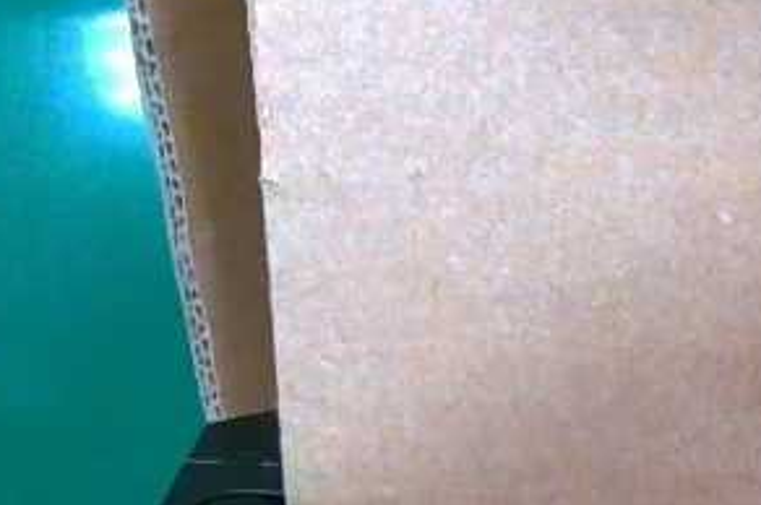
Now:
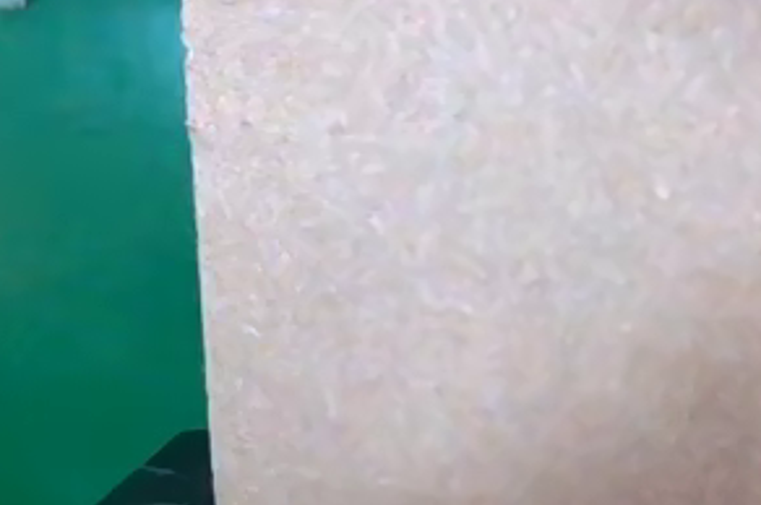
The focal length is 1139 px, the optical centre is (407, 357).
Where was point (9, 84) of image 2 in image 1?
out of view
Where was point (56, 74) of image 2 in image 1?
out of view
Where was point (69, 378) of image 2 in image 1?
out of view
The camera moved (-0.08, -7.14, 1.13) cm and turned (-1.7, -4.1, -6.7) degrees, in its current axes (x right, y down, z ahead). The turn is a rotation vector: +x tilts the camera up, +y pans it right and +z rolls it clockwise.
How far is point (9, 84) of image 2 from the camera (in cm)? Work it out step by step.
In image 1: out of view, so can't triangulate
Estimated depth ≈ 129.9 cm
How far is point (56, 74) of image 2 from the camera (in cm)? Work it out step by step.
In image 1: out of view, so can't triangulate
Estimated depth ≈ 126.5 cm
